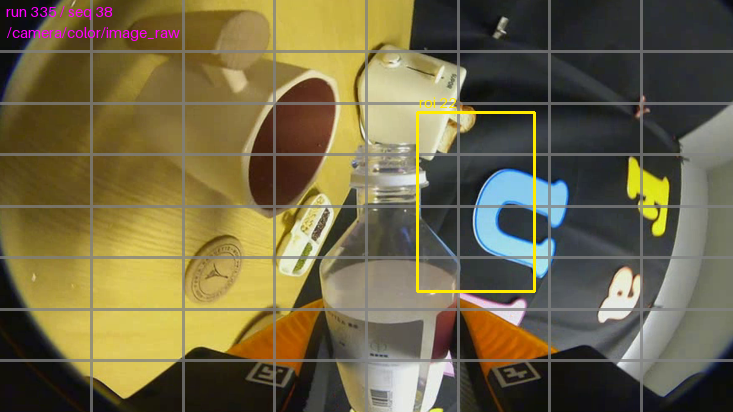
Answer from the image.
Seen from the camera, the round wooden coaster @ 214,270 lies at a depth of 237 mm.
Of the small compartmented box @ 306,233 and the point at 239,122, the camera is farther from the small compartmented box @ 306,233.
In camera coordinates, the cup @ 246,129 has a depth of 94 mm.
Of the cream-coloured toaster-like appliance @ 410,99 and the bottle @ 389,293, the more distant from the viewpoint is the cream-coloured toaster-like appliance.
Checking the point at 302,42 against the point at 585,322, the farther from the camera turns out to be the point at 585,322.
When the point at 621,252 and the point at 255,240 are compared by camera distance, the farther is the point at 621,252.
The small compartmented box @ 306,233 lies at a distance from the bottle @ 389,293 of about 315 mm.
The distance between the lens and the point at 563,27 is 545 mm.
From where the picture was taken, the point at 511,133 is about 749 mm away.
